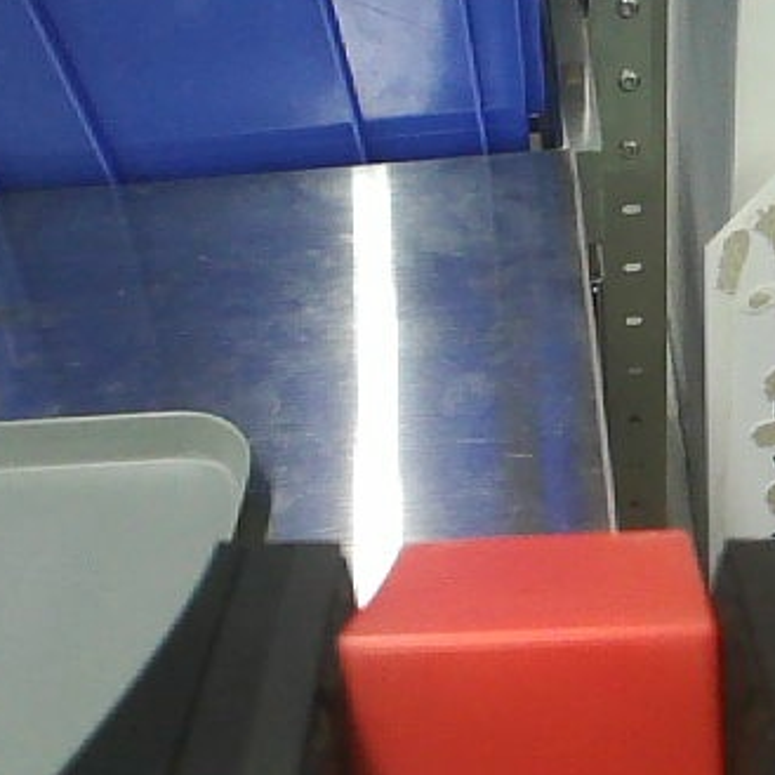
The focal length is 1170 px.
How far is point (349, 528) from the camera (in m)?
0.402
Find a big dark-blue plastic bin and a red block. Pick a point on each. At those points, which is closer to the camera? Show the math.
Big dark-blue plastic bin: pixel (321, 1), depth ≈ 53.7 cm
Red block: pixel (535, 684), depth ≈ 9.7 cm
Compare the depths: 9.7 < 53.7
Closer: red block
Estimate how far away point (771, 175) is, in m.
0.856
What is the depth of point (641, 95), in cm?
72.2
